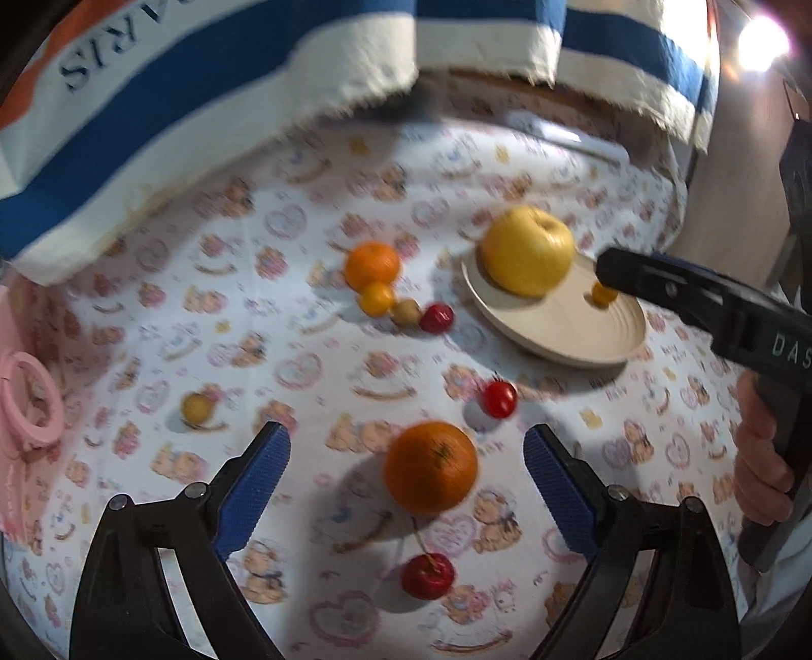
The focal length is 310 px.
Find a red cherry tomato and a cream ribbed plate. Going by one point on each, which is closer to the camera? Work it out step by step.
Red cherry tomato: pixel (500, 397), depth: about 18.9 cm
Cream ribbed plate: pixel (559, 326), depth: about 25.8 cm
Compare the depths: 18.9 < 25.8
Closer to the camera: red cherry tomato
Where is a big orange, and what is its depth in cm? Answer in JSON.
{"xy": [430, 466], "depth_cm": 13.6}
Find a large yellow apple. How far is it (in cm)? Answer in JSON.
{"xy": [528, 248], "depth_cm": 23.9}
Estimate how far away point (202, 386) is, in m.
0.20
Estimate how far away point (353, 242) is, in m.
0.28
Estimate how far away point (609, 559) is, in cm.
4.3
